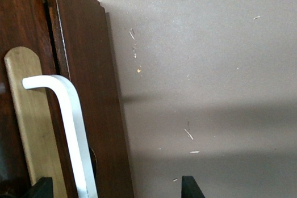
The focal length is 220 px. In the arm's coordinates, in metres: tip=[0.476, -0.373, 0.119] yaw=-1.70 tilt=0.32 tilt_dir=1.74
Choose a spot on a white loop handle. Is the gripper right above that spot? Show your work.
White loop handle: pixel (75, 141)
Going straight down, the gripper lands at: (152, 129)
Error right in the picture ≈ -0.016 m
Error up in the picture ≈ 0.040 m (as if seen from straight overhead; perspective puts the point's pixel below the landing spot)
Picture right, in the arm's axes = (cos(yaw), sin(yaw)) = (cos(-1.70), sin(-1.70)) = (-0.129, -0.992)
Picture up, in the arm's axes = (-sin(yaw), cos(yaw)) = (0.992, -0.129)
Move = error right × picture right + error up × picture up = -0.016 × (-0.129, -0.992) + 0.040 × (0.992, -0.129) = (0.042, 0.011) m
Goal = tip + move = (0.476, -0.373) + (0.042, 0.011) = (0.518, -0.362) m
Length of the move = √(0.042² + 0.011²) = 0.043 m
Lined up (within 0.02 m)? 0.043 ≥ 0.02, so no
